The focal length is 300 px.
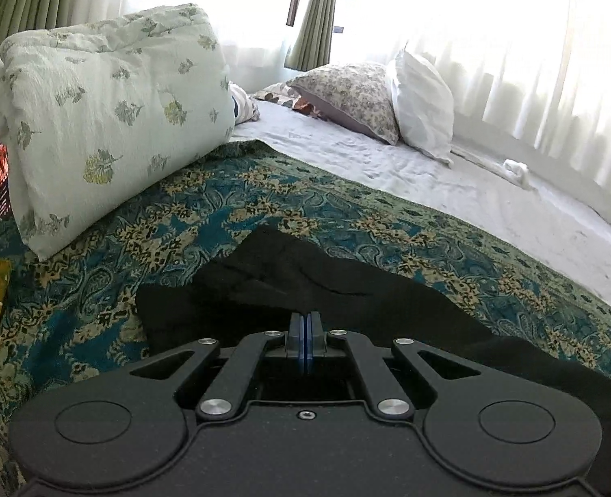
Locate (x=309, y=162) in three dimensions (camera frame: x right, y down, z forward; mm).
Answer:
(9, -179, 618)

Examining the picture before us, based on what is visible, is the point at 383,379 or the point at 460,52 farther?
the point at 460,52

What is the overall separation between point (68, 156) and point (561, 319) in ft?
2.257

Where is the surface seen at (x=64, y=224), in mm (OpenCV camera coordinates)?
(-266, -26, 258)

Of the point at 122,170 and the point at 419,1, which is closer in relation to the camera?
the point at 122,170

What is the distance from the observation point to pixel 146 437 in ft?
0.150

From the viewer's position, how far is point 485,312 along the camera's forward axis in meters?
0.317

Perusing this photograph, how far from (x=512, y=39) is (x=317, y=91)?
3.614 ft

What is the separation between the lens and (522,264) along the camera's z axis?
43.0cm

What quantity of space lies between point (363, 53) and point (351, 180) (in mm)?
1244

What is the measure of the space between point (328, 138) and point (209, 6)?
871 millimetres

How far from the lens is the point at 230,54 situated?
1.146 m

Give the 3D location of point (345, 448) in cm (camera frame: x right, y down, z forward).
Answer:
(0.8, 3.8, 4.8)

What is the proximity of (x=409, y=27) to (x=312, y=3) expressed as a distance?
520 millimetres

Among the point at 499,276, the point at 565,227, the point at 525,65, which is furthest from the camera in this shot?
the point at 525,65

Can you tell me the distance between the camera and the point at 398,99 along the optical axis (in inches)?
33.56

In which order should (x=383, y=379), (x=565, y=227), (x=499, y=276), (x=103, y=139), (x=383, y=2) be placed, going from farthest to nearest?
(x=383, y=2) → (x=565, y=227) → (x=499, y=276) → (x=103, y=139) → (x=383, y=379)

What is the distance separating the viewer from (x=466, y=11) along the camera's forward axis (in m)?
1.013

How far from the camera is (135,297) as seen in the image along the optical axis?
232 mm

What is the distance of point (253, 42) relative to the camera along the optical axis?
1226 mm

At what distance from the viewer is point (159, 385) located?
2.53 inches

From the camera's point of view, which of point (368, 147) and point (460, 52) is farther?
point (460, 52)

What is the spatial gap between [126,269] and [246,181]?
0.266 meters
